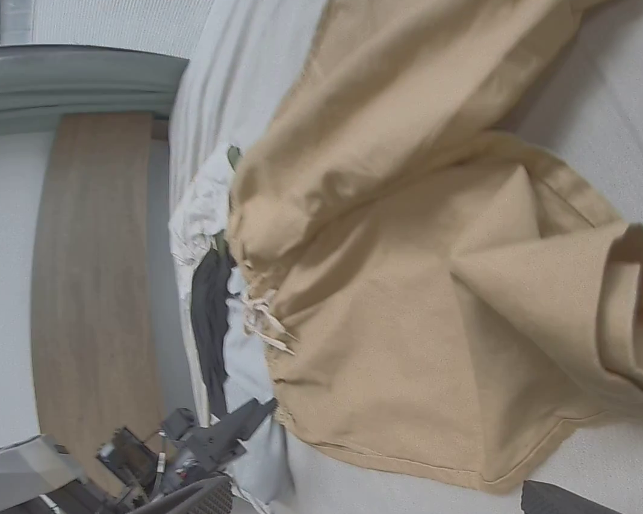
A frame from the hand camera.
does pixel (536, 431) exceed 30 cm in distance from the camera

no

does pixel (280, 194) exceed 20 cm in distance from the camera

yes

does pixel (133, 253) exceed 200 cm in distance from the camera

no

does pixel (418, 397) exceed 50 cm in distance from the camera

no

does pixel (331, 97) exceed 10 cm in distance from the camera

yes

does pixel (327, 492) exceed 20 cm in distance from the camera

yes

